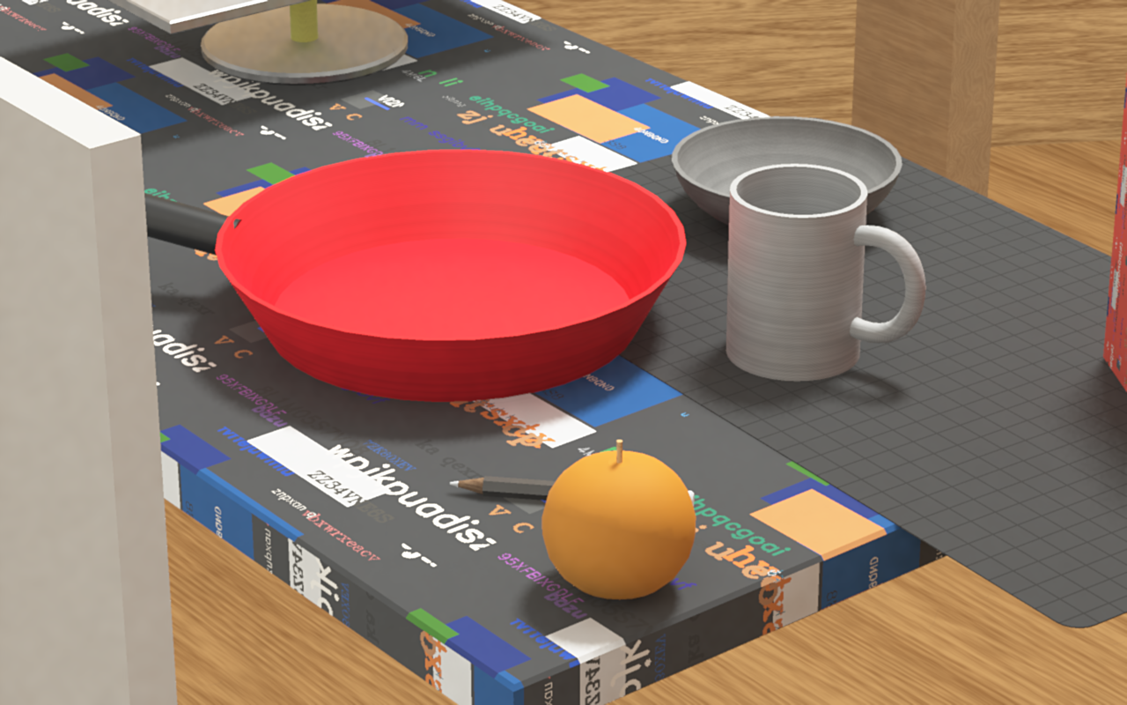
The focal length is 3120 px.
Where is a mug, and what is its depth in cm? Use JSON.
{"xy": [806, 273], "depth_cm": 152.6}
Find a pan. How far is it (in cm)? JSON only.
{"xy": [442, 269], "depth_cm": 166.3}
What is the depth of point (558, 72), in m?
1.939
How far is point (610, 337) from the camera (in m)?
1.541
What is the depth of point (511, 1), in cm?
397.2
